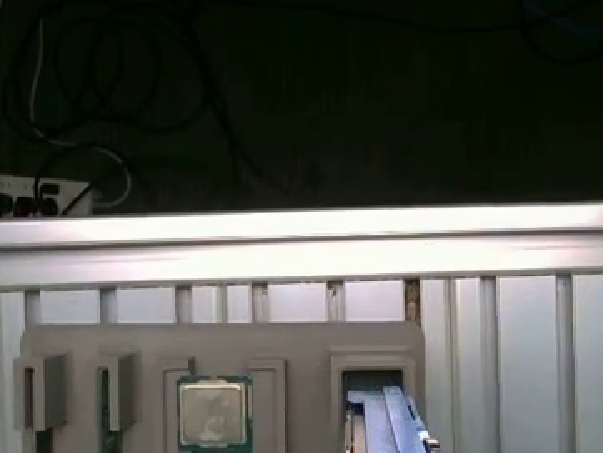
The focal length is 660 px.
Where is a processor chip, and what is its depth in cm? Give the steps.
Location: (214, 405)
Opposite edges: (214, 378), (214, 448)
Apparent span = 448 - 378 = 70 px
True span ≈ 3.5 cm
Depth = focal length · true span / apparent span = 660 · 3.5 / 70 = 33.0 cm
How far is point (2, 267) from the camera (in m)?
0.342
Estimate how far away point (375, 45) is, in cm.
116.3
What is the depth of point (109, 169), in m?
1.165
